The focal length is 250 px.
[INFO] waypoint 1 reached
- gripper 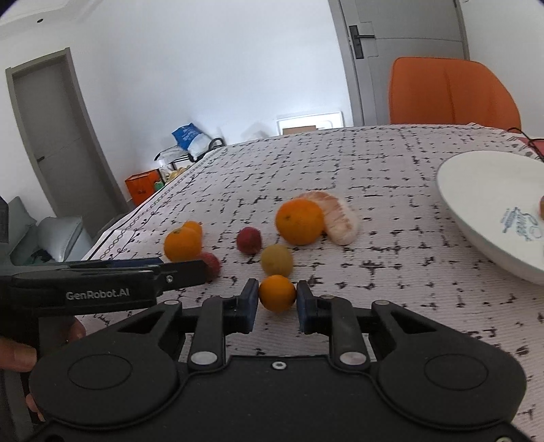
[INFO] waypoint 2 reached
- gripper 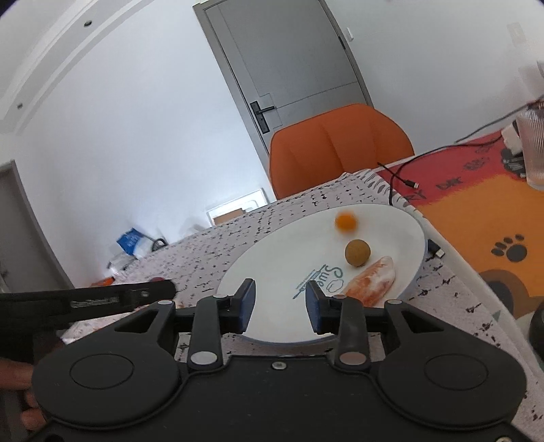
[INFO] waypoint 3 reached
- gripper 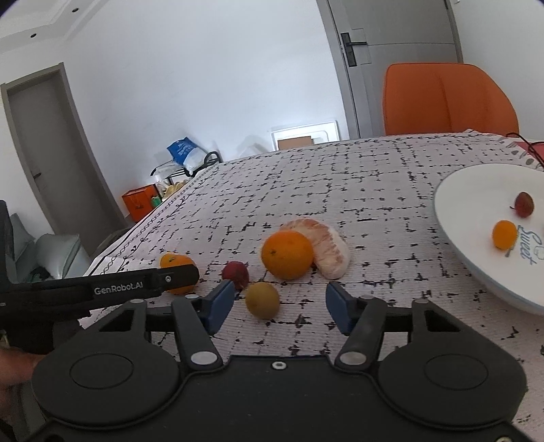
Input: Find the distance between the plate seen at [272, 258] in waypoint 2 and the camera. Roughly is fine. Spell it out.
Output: three hundred one millimetres
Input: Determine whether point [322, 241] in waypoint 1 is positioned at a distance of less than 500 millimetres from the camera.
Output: yep
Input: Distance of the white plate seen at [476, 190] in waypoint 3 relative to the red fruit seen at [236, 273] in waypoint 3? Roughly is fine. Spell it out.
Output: two hundred forty-eight millimetres
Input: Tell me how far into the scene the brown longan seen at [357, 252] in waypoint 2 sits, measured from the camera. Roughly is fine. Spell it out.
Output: two hundred thirty-eight millimetres
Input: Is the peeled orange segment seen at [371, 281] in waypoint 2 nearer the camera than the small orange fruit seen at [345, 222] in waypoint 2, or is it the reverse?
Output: the peeled orange segment
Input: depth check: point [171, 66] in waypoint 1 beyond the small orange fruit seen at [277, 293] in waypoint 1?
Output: yep
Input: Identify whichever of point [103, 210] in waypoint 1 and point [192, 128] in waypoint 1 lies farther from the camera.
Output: point [103, 210] in waypoint 1
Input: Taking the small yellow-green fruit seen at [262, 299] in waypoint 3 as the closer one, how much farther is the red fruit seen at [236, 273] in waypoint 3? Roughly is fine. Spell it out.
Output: thirty-three millimetres
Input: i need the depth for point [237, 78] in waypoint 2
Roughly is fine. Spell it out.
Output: one thousand five hundred twelve millimetres
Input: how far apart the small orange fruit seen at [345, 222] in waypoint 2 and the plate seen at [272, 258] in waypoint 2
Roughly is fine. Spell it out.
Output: ninety-six millimetres
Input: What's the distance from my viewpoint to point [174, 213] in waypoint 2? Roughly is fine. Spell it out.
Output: one thousand nine hundred millimetres
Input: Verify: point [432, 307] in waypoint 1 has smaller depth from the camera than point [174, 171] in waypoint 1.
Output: yep
